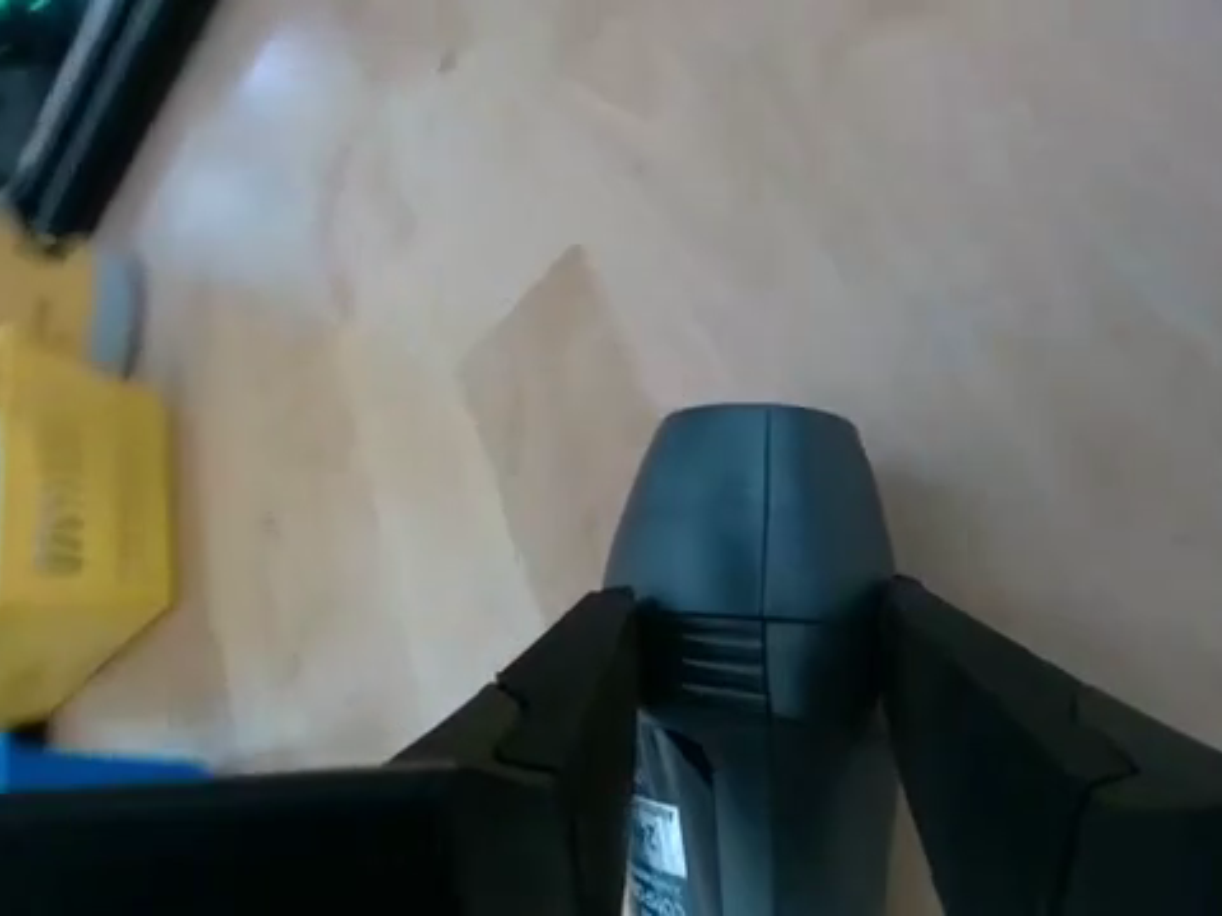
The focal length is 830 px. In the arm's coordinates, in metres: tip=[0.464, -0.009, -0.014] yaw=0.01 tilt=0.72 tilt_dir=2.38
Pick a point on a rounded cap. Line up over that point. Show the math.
Rounded cap: pixel (757, 484)
Going straight down, the gripper lands at: (765, 610)
Error right in the image ≈ 0.007 m
Error up in the image ≈ 0.016 m
Image right, in the arm's axes = (cos(yaw), sin(yaw)) = (cos(0.01), sin(0.01)) = (1.000, 0.010)
Image up, in the arm's axes = (-sin(yaw), cos(yaw)) = (-0.010, 1.000)
Move = error right × image right + error up × image up = 0.007 × (1.000, 0.010) + 0.016 × (-0.010, 1.000) = (0.007, 0.016) m
New position = tip + move = (0.464, -0.009) + (0.007, 0.016) = (0.471, 0.007) m
Distance to move = √(0.007² + 0.016²) = 0.017 m
Lined up to begin with (within 0.02 m)? 0.017 < 0.02, so yes
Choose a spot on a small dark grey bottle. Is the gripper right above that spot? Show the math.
Small dark grey bottle: pixel (757, 573)
Going straight down, the gripper lands at: (765, 610)
Error right in the image ≈ 0.008 m
Error up in the image ≈ 0.005 m
Image right, in the arm's axes = (cos(yaw), sin(yaw)) = (cos(0.01), sin(0.01)) = (1.000, 0.010)
Image up, in the arm's axes = (-sin(yaw), cos(yaw)) = (-0.010, 1.000)
Move = error right × image right + error up × image up = 0.008 × (1.000, 0.010) + 0.005 × (-0.010, 1.000) = (0.008, 0.005) m
New position = tip + move = (0.464, -0.009) + (0.008, 0.005) = (0.472, -0.004) m
Distance to move = √(0.008² + 0.005²) = 0.009 m
Lined up (within 0.02 m)? 0.009 < 0.02, so yes
